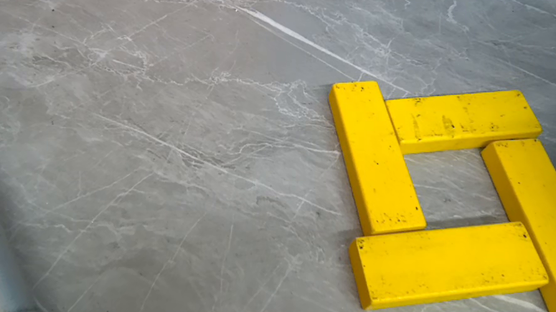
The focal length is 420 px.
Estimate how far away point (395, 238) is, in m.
0.209
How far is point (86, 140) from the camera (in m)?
0.247
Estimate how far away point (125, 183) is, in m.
0.234
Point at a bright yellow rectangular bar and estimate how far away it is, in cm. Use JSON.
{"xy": [446, 122], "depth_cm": 25.0}
